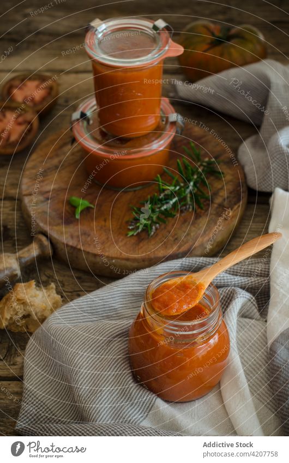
depth of the wooden spoon at column 201, row 280 (mm): 683
viewer distance to the rosemary sprig at column 175, row 192 (mm): 837
the glass jar with tomato sauce at column 179, row 346 distance from lens (mm): 660
the point at column 282, row 298 distance from lens (mm): 727
true distance the point at column 220, row 105 to the wooden spoon at column 201, row 280 (mm): 333
